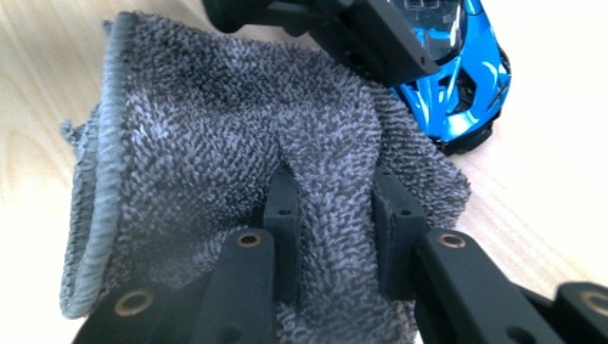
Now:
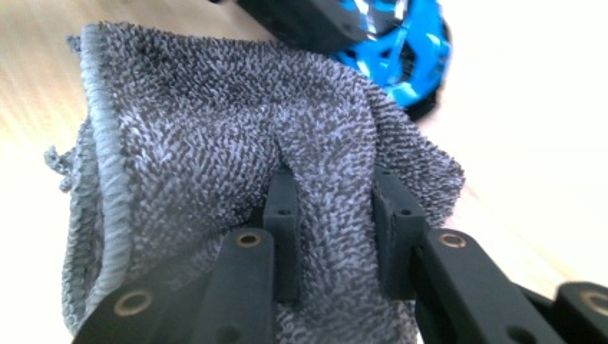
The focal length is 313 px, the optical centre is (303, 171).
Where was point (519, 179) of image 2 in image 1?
[580, 212]
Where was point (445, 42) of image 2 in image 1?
[504, 71]
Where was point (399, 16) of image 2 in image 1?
[453, 44]
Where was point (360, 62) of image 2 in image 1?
[421, 91]
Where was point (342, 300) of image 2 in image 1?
moved
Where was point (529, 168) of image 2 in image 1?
[589, 200]
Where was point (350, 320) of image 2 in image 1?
moved
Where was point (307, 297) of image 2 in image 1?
moved
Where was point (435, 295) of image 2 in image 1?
on the gripper
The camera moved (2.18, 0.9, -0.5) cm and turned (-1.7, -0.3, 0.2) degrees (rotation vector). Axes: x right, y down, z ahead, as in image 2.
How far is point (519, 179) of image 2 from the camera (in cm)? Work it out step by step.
Same point in image 1: (580, 212)
Lens distortion: small
With the camera's turn undone = (580, 212) rotated by (1.7, 0.3, -0.2) degrees = (582, 202)
Parallax in x = 582 - 519 = 63 px
Pixels from centre = 582 - 303 = 279 px
Depth = (focal length · move right - pixels from centre · move ahead) / parallax = (313 · 2.18 - 279 · (-0.5)) / 63 = (682.34 - (-139.5)) / 63 = 821.84 / 63 = 13.0 cm
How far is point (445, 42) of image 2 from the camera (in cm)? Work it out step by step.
Same point in image 1: (504, 71)
Lens distortion: small
With the camera's turn undone = (504, 71) rotated by (1.7, 0.3, -0.2) degrees = (508, 60)
Parallax in x = 508 - 445 = 63 px
Pixels from centre = 508 - 303 = 205 px
Depth = (focal length · move right - pixels from centre · move ahead) / parallax = (313 · 2.18 - 205 · (-0.5)) / 63 = (682.34 - (-102.5)) / 63 = 784.84 / 63 = 12.5 cm
